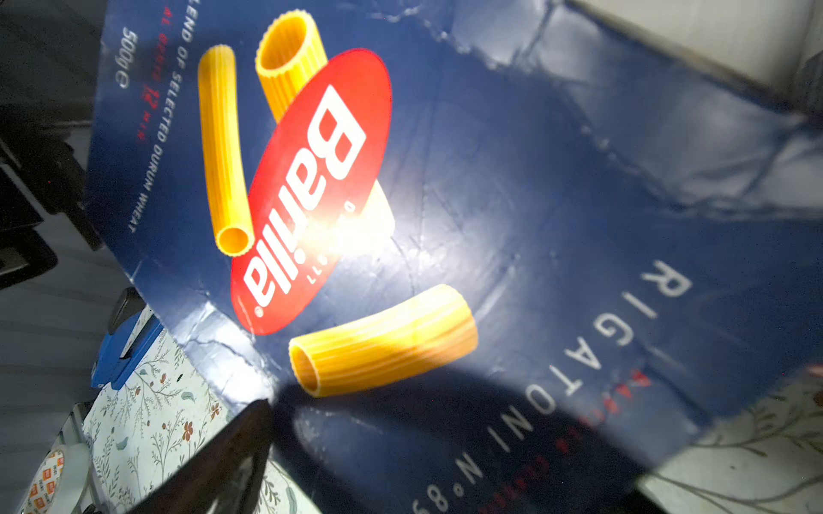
What's the horizontal offset of the wide Barilla box near <455, 227> from the tool tip in this view? No need to be exact. Write numbers in words.
Thirteen millimetres right
How far back from the lens is the wide Barilla box near <455, 227>? No need to be exact. Write numbers in words.
Fifty-nine millimetres
